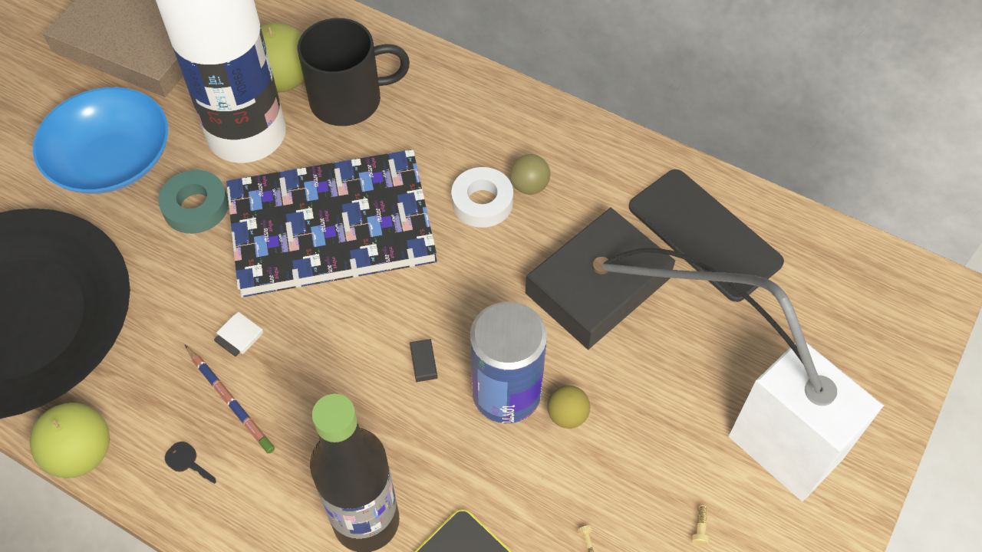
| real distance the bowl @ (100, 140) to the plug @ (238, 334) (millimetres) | 305 |
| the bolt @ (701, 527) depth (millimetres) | 932 |
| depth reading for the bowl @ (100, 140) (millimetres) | 1167 |
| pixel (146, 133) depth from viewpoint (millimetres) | 1167 |
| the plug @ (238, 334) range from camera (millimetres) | 1036 |
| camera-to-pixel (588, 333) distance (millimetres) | 1009 |
